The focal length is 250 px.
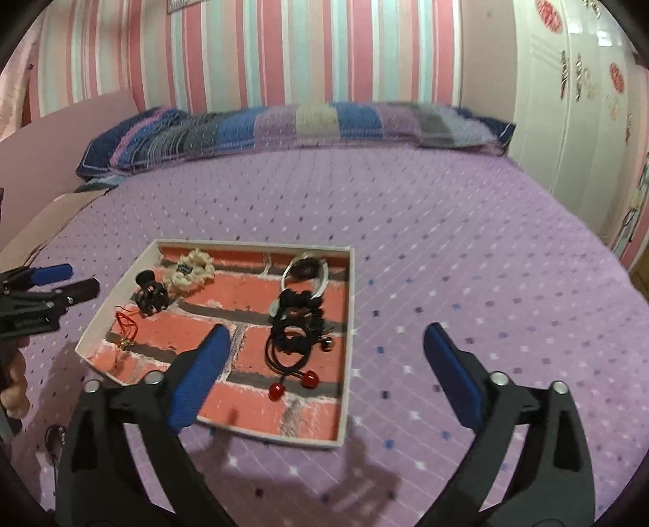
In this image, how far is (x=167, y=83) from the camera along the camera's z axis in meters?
1.15

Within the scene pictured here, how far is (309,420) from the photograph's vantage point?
0.617 ft

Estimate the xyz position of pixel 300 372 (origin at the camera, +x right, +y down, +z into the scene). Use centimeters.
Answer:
(-2.3, 11.0, 22.4)

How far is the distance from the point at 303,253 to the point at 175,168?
84.0cm

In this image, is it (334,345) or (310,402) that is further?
(334,345)

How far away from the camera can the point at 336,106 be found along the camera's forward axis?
3.208 ft

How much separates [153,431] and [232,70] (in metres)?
1.73

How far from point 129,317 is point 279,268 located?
0.779 feet

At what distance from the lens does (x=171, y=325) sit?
10.48 inches

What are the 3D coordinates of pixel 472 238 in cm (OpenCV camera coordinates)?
(26.5, -3.5, 39.0)

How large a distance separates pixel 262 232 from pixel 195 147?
2.424 feet

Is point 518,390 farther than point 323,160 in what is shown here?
No

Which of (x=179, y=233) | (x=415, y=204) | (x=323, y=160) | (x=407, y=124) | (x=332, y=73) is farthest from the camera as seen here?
(x=332, y=73)

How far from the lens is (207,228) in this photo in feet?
1.44

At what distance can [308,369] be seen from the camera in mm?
230

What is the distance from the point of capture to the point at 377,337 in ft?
0.85

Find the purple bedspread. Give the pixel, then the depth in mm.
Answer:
[467,251], 361 mm

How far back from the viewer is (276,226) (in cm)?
43.4
